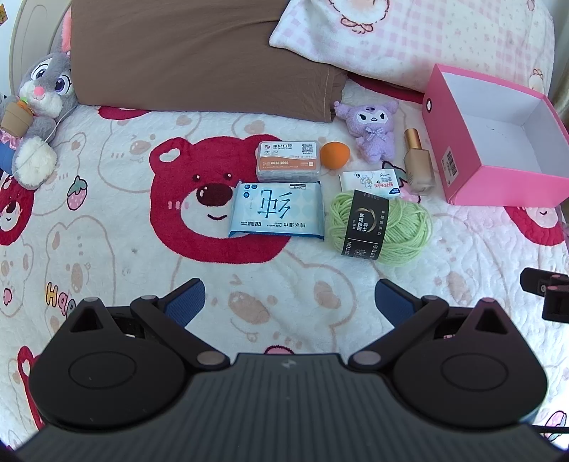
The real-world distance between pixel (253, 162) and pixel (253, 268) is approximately 16 centimetres.
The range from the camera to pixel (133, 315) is 8 centimetres.
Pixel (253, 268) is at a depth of 33 centimetres.
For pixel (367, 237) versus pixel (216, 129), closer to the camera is pixel (367, 237).
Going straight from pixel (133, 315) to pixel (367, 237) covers 25 centimetres.
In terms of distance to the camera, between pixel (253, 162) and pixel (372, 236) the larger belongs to pixel (253, 162).
